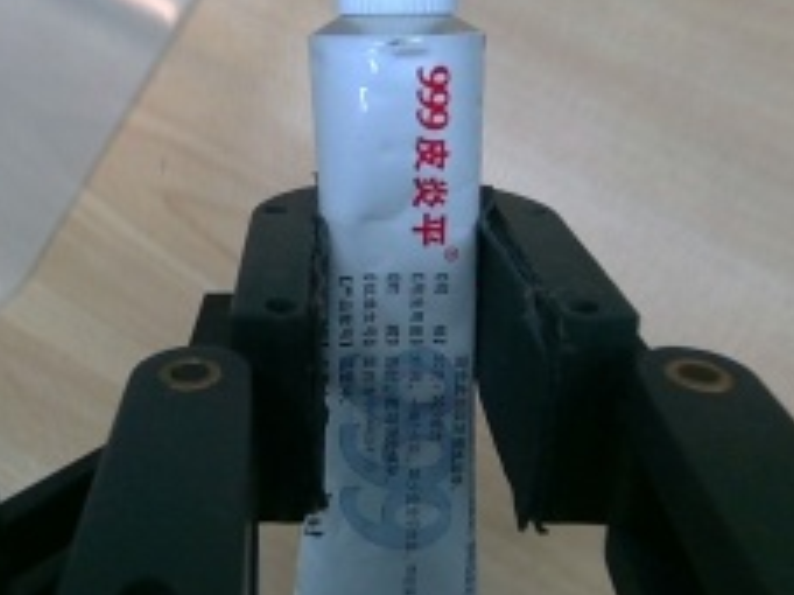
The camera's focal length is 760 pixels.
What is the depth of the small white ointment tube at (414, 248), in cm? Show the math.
Real size ≈ 1.8 cm
Edge pixels: (331, 248), (474, 249)
Apparent size = √((474 - 331)² + (249 - 248)²) = 143 px
Depth = focal length · real size / apparent size = 760 · 1.8 / 143 = 9.6 cm
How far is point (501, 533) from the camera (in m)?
0.176
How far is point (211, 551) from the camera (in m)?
0.051
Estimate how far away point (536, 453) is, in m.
0.077
